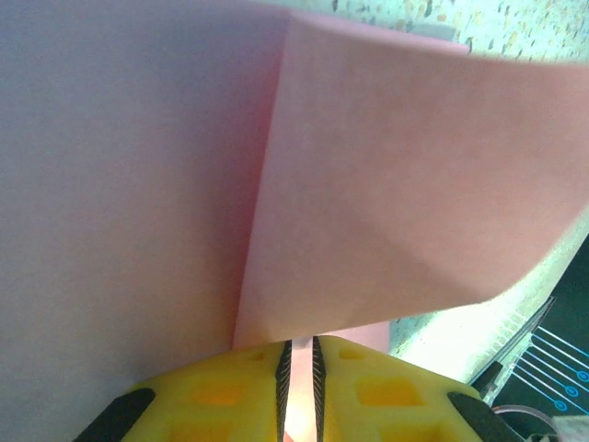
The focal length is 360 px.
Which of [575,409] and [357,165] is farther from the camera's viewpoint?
[575,409]

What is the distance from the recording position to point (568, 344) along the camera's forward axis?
570 millimetres

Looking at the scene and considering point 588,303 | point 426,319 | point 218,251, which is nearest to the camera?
point 218,251

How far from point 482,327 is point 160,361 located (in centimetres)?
27.0

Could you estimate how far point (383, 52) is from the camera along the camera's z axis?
6.6 cm

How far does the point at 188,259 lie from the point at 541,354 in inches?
28.54

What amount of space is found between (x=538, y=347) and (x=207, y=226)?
722 mm

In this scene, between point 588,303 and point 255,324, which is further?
point 588,303

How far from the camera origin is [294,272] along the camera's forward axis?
3.25 inches

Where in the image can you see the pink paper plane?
(396, 184)

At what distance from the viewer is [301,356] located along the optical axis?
102 mm

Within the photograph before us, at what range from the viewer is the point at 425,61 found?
7.3 centimetres

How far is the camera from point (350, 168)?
75 millimetres

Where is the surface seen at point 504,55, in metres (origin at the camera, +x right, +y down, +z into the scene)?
(0.059, -0.046, 0.099)

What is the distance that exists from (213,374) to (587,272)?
66.3cm

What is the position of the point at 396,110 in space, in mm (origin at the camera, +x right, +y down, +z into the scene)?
(21, -22, 73)

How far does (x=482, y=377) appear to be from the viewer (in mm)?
419

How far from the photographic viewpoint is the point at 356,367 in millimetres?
71
